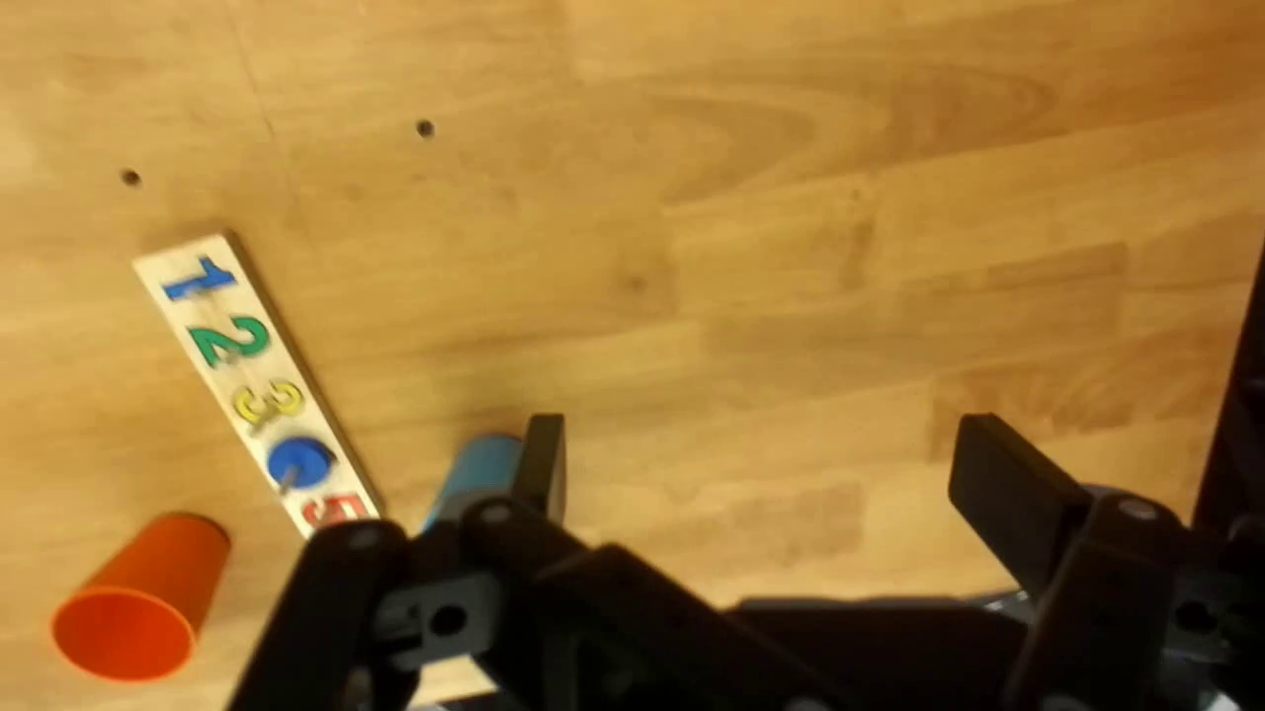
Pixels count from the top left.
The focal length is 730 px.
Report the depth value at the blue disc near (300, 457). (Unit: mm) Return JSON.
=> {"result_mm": 457}
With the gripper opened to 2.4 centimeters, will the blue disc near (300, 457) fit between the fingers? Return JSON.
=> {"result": false}
